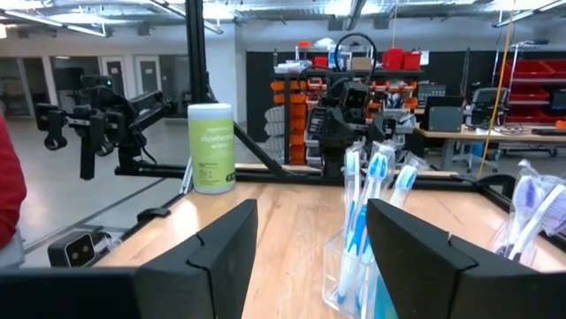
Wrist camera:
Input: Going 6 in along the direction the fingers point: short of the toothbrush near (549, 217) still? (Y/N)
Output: N
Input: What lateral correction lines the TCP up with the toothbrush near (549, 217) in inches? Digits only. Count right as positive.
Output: 8.4
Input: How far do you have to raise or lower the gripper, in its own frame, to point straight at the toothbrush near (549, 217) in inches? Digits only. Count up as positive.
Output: -2.9
